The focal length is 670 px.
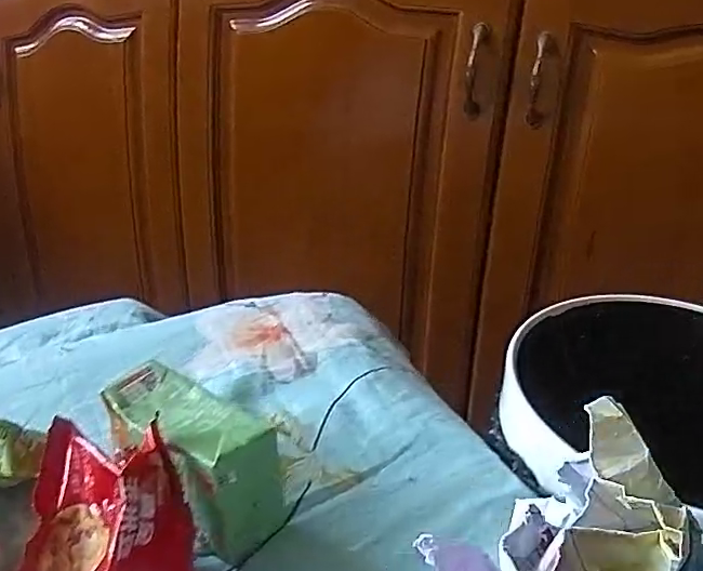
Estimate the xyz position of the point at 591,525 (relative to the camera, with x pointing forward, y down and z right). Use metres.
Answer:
(0.114, 0.045, 0.045)

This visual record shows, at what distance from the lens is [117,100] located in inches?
37.11

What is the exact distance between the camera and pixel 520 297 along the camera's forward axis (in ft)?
2.675

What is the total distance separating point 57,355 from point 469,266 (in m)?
0.553

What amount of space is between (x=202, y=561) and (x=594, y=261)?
0.638 m

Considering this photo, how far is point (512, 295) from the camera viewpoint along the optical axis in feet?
2.688

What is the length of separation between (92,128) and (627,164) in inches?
30.53

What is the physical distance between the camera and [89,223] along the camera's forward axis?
1060 mm

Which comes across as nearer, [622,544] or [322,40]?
[622,544]

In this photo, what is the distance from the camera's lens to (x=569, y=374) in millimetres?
378

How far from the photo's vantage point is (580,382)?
15.09 inches

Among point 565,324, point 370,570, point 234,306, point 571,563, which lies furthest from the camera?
point 234,306

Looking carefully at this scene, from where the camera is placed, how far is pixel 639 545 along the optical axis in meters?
0.109

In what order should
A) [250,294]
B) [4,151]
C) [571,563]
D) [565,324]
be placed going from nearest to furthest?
[571,563] → [565,324] → [250,294] → [4,151]

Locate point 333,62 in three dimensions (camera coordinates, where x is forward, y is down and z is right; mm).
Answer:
(793, -275, -34)

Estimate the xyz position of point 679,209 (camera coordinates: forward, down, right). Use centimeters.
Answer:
(69.0, -10.0, 36.1)

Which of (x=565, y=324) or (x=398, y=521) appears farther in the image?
(x=565, y=324)

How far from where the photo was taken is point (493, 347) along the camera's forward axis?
2.815ft

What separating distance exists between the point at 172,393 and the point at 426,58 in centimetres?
58.4

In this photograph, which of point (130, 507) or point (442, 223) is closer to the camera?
point (130, 507)

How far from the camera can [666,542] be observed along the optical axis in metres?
0.109

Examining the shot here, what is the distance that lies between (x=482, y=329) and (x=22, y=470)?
675 millimetres

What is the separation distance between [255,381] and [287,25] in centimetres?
58.8
